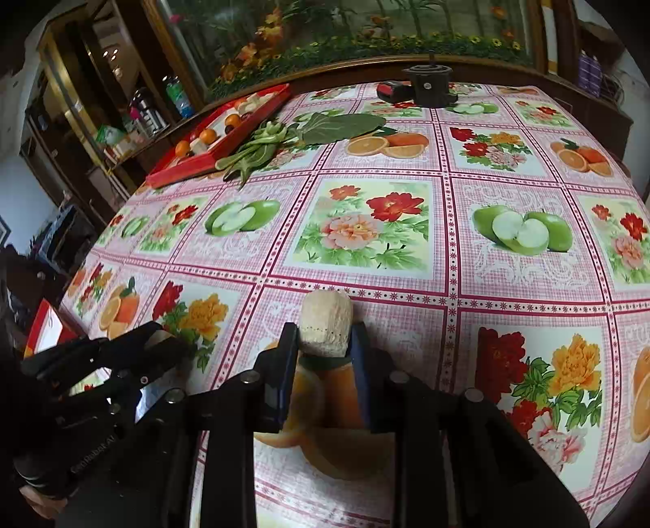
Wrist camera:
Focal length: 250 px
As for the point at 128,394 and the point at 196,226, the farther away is the point at 196,226.
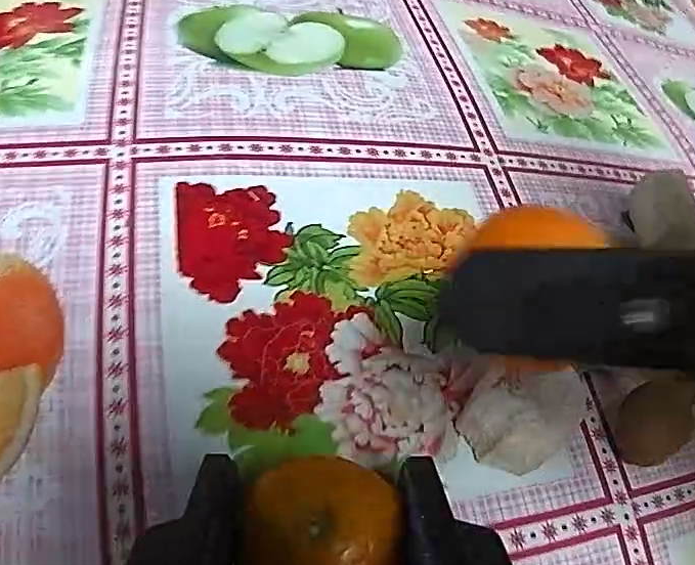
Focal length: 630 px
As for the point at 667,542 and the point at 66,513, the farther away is the point at 667,542.
